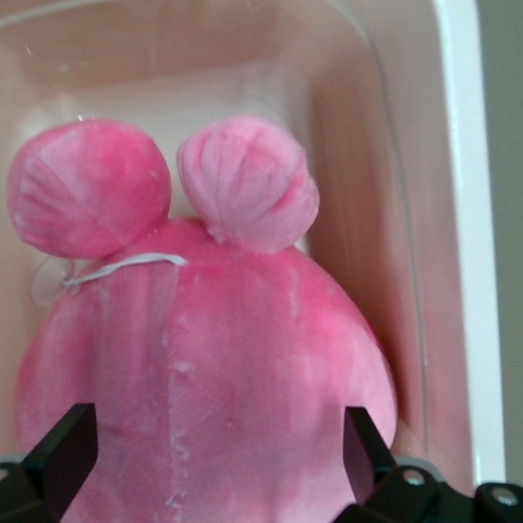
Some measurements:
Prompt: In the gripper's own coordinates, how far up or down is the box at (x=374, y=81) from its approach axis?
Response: Move 13.7 cm up.

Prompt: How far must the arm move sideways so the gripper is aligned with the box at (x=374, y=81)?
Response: Approximately 6.6 cm to the right.

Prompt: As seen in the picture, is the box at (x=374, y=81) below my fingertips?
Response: No.

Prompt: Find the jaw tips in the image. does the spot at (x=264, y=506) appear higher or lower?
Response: The spot at (x=264, y=506) is lower in the image.

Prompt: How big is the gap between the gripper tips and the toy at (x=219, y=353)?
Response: My estimate: 2.4 cm.

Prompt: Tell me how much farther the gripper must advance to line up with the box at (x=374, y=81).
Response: About 3.9 cm.

